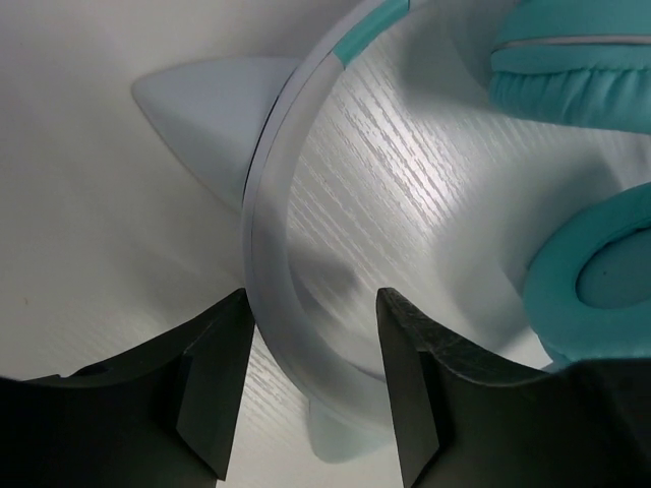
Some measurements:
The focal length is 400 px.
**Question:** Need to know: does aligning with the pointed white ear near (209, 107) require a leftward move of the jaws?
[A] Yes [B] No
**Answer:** A

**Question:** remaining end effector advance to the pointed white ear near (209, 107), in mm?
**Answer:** 23 mm

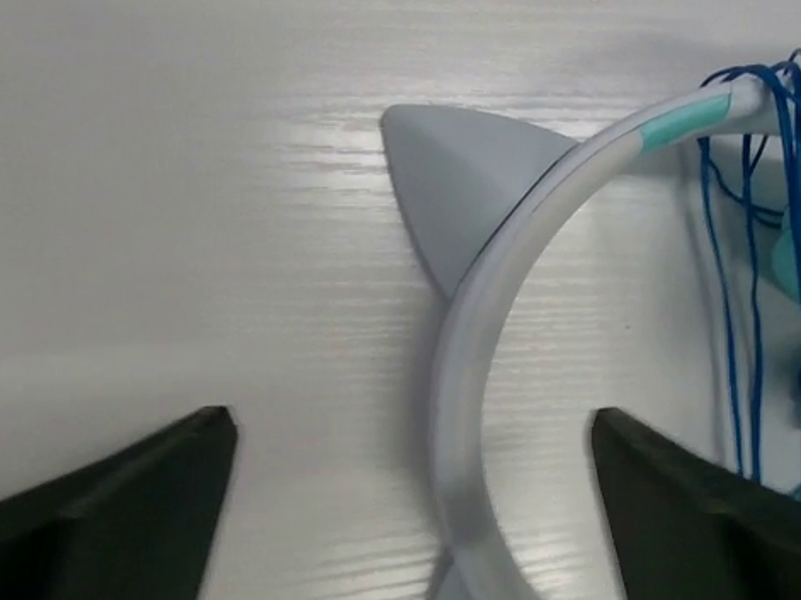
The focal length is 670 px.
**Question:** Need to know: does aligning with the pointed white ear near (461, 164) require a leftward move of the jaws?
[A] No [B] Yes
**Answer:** A

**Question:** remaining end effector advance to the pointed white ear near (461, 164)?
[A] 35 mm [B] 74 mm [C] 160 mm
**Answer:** B

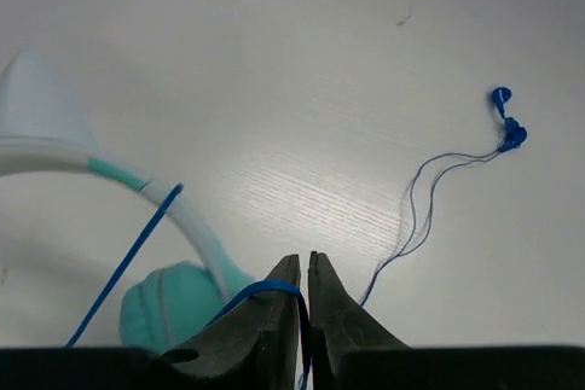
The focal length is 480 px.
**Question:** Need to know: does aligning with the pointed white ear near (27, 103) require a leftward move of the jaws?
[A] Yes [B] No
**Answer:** A

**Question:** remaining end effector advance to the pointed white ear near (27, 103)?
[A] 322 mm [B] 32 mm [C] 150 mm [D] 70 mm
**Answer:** D

